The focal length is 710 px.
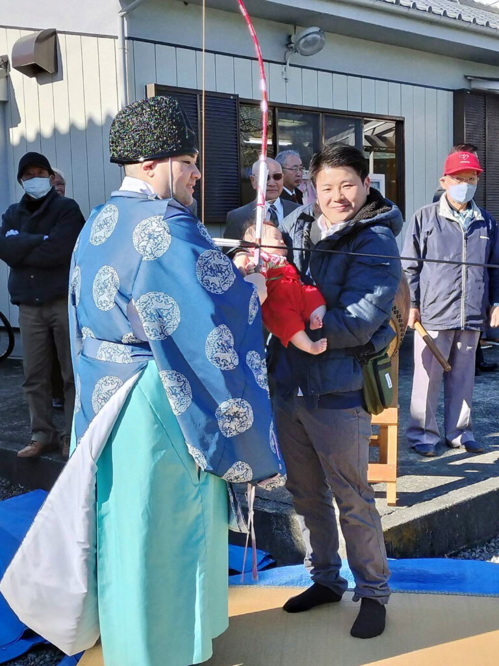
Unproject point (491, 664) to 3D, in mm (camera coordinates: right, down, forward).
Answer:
(853, 1167, 2500)

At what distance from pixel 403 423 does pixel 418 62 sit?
15.4 ft

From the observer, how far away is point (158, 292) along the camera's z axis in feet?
6.97

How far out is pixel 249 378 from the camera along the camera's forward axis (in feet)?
7.29

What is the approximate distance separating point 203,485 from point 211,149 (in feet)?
15.5

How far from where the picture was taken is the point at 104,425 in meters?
2.21

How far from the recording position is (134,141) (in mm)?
2227

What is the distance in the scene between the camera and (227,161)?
6609mm

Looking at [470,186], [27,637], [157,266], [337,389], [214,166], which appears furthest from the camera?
[214,166]

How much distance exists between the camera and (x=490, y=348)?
8.95 m

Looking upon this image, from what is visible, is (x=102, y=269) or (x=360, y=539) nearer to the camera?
(x=102, y=269)

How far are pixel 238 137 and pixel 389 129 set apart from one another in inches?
88.8

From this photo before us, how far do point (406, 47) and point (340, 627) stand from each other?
6.96 metres

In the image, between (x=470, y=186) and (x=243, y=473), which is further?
(x=470, y=186)

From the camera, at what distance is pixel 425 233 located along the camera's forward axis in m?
4.67

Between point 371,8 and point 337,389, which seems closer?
point 337,389

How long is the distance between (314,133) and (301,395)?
5258mm

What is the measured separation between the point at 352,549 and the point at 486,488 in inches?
63.3

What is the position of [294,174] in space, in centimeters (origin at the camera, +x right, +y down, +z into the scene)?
(37, -130, 584)

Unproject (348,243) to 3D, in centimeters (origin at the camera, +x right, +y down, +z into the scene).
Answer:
(37, -33, 262)

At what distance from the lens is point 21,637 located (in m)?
3.04

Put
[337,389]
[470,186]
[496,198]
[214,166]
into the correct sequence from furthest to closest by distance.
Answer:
[496,198], [214,166], [470,186], [337,389]

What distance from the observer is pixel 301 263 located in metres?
2.76
